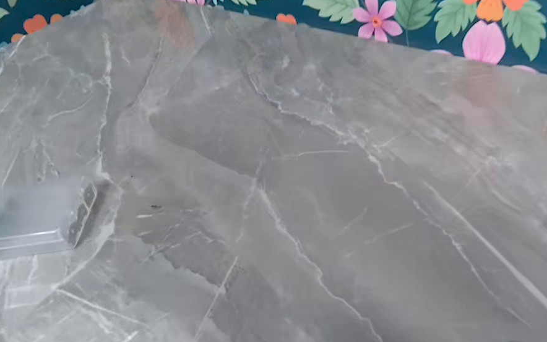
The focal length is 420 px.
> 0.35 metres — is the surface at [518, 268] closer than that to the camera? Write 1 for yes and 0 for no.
1
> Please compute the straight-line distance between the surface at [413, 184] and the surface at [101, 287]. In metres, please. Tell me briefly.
About 0.217 metres.
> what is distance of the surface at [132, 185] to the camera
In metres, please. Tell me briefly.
About 0.342 metres.
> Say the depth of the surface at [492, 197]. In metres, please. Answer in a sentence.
That's 0.277 metres.
